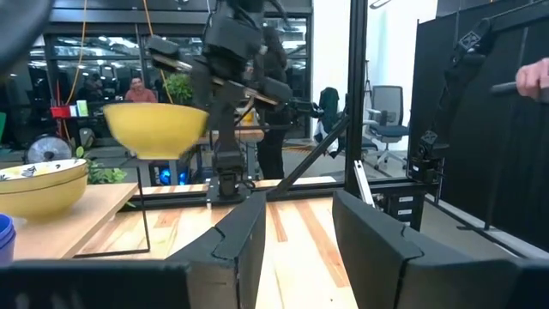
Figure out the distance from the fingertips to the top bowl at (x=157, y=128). 25.8 centimeters
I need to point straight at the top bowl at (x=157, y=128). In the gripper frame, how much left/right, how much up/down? left 14.6 centimeters, then down 2.1 centimeters
